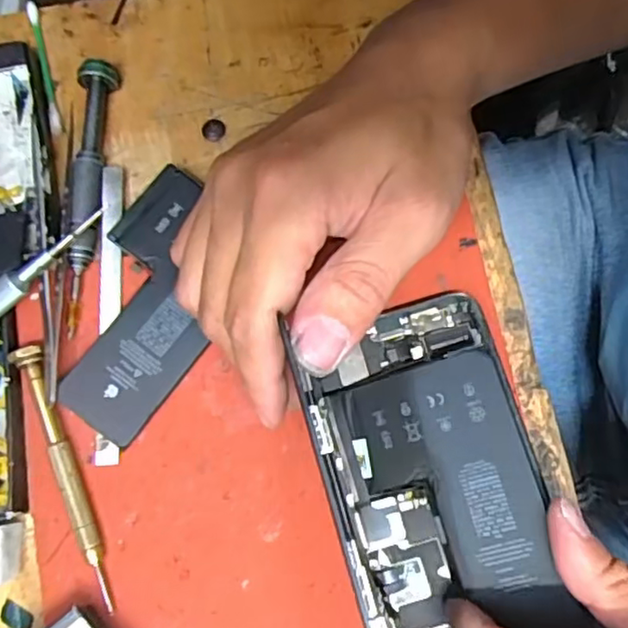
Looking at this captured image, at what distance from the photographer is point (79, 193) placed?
0.278m

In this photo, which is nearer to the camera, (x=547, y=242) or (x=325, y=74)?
(x=325, y=74)

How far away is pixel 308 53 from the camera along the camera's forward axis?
0.304 metres

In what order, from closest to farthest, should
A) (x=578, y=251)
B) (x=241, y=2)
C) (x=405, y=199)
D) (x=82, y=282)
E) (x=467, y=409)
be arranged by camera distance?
1. (x=405, y=199)
2. (x=467, y=409)
3. (x=82, y=282)
4. (x=241, y=2)
5. (x=578, y=251)

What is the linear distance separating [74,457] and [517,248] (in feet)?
0.940

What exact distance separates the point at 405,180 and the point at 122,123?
0.519ft

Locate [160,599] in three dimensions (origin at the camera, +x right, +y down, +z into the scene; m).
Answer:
(-0.060, 0.112, 0.251)

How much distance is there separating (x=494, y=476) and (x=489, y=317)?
0.067 meters

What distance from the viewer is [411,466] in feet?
0.813

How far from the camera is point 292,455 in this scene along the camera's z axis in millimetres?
260

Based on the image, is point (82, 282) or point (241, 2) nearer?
point (82, 282)

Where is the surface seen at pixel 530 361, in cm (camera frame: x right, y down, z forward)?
(9.3, 2.0, 27.2)

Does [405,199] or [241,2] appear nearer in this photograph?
[405,199]

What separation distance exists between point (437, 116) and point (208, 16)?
5.77 inches

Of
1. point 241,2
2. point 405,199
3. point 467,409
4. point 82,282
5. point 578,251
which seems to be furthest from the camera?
point 578,251

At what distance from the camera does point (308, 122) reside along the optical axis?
21.4 cm

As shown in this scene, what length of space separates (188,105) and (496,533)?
0.228m

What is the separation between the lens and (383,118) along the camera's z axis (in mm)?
212

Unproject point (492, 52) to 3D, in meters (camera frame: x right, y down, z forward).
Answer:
(0.068, -0.100, 0.244)

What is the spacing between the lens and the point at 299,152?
205 millimetres

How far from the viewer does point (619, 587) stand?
0.689ft

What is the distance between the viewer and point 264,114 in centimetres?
29.8

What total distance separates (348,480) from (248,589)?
5.8 centimetres
